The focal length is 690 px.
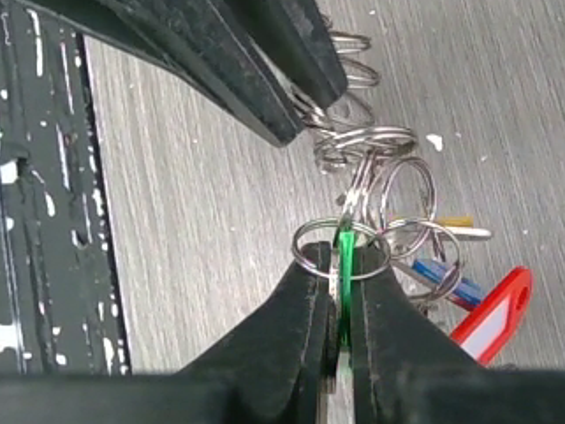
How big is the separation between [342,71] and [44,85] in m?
0.330

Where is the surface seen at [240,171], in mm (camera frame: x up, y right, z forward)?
(23, -23, 396)

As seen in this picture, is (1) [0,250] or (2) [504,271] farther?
(1) [0,250]

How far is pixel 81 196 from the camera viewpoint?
416 mm

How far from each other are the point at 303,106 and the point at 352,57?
9.96 inches

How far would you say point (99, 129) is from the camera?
418mm

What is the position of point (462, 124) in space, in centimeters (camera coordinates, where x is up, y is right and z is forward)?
(4.8, 9.9, 37.0)

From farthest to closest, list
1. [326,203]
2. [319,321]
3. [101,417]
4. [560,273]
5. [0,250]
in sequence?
1. [0,250]
2. [326,203]
3. [560,273]
4. [319,321]
5. [101,417]

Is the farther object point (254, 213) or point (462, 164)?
point (254, 213)

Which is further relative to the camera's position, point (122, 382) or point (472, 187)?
point (472, 187)

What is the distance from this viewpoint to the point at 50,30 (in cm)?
43.1

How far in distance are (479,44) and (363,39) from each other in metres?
0.065

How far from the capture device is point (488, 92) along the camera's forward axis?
14.51 inches

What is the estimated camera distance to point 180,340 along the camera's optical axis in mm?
394

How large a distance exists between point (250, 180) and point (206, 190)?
26mm

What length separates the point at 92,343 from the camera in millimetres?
405

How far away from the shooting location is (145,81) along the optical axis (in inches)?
16.30

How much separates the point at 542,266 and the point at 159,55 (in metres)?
0.274

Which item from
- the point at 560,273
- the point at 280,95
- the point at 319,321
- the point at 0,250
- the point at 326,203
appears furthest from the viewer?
the point at 0,250

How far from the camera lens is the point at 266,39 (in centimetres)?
13.3

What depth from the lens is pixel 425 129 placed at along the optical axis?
37.4 cm

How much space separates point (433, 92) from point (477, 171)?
50mm

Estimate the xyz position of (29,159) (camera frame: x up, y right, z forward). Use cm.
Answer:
(3.2, -15.0, 42.5)
